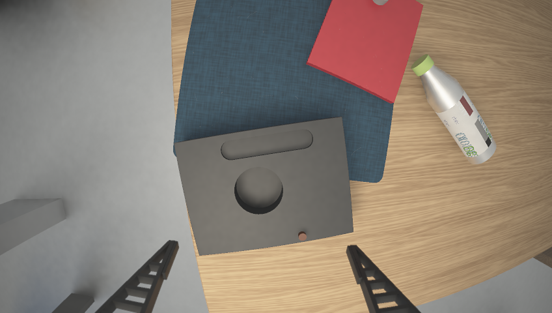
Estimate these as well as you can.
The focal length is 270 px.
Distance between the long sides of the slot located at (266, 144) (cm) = 2
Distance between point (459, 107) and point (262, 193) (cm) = 27
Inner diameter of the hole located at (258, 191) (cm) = 5
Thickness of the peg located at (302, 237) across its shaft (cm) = 1
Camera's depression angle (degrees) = 83
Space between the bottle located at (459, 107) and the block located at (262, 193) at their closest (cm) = 12
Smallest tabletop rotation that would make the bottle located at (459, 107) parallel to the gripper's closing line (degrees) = 42
